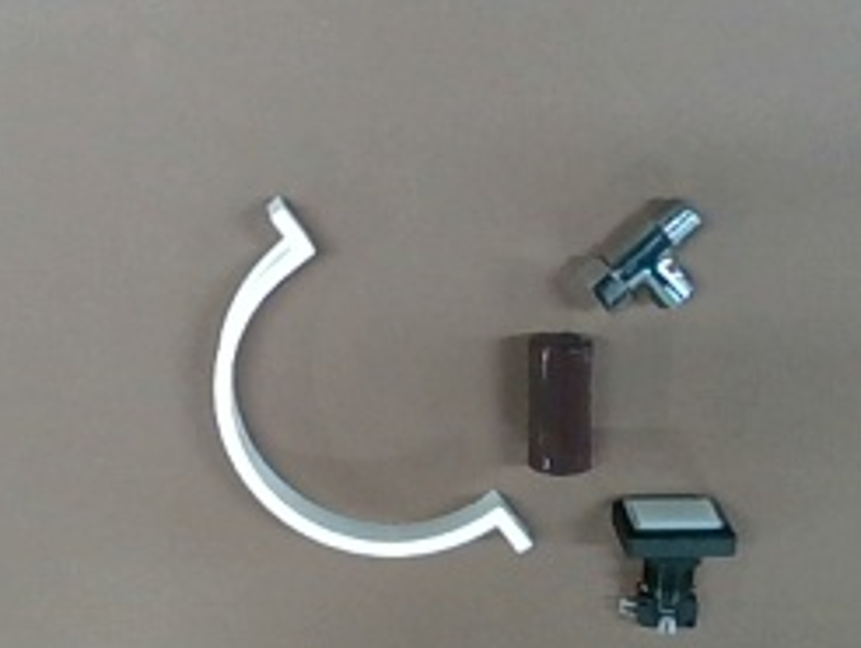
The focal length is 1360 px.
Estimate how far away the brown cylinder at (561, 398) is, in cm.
63.1
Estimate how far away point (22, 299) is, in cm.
64.2
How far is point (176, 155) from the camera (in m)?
0.63
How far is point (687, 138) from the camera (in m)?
0.62
